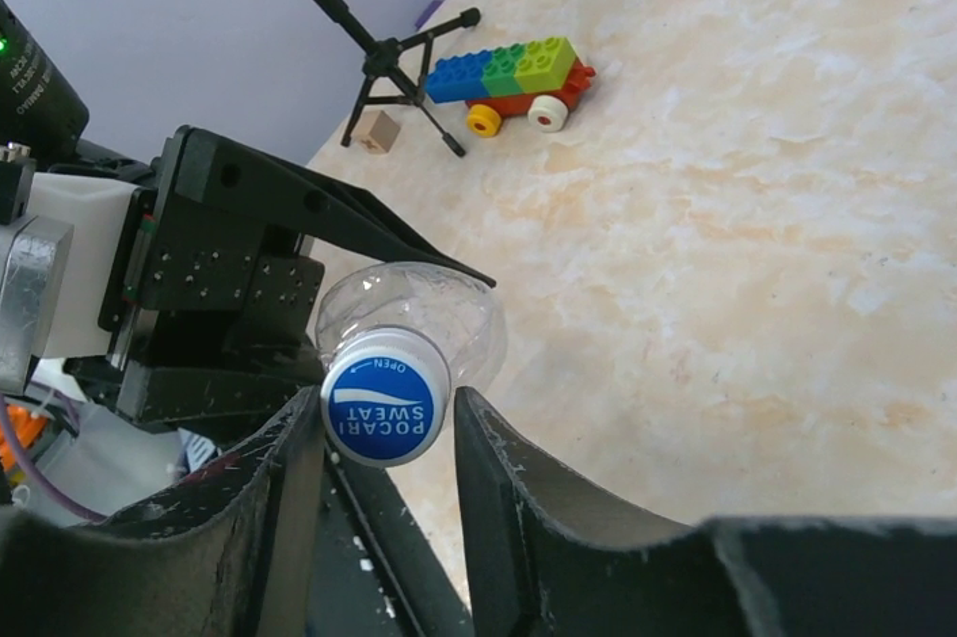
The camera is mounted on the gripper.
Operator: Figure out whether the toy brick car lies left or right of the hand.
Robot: Right
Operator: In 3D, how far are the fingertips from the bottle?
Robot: 1.7 centimetres
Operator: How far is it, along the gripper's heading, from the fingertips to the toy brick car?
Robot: 32.6 centimetres
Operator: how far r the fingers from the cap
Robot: 1.3 centimetres
